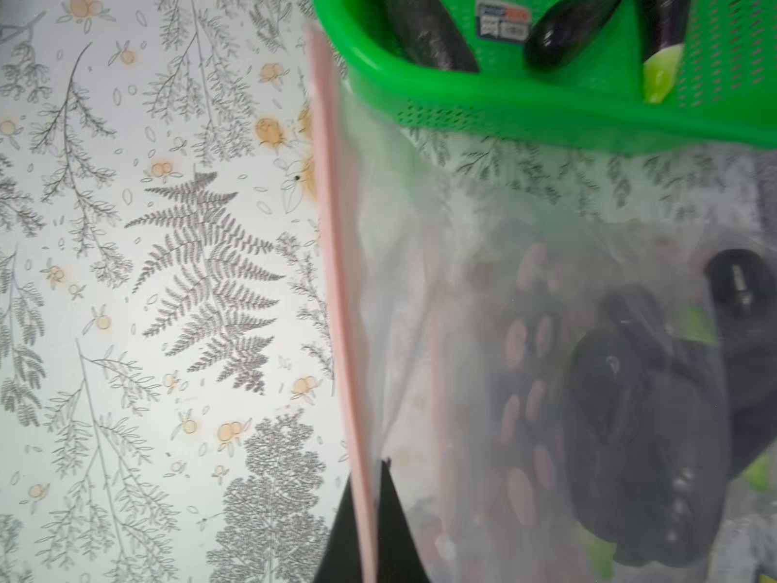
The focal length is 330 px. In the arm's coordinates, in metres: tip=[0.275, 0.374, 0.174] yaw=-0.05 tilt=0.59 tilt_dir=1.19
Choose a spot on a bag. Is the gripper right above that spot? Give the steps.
Bag: at (475, 226)
Where the gripper would land: (322, 385)
Gap right in the image: about 0.128 m
Gap up in the image: about 0.123 m
Image right, in the arm's axes = (cos(yaw), sin(yaw)) = (cos(-0.05), sin(-0.05)) = (0.999, -0.050)
Image up, in the arm's axes = (-sin(yaw), cos(yaw)) = (0.050, 0.999)
Move = gap right * image right + gap up * image up = 0.128 * (0.999, -0.050) + 0.123 * (0.050, 0.999) = (0.134, 0.116) m
New position = tip + move = (0.275, 0.374) + (0.134, 0.116) = (0.409, 0.490) m
Length of the move = sqrt(0.134^2 + 0.116^2) = 0.177 m
Lined up (within 0.02 m)? 0.177 >= 0.02, so no
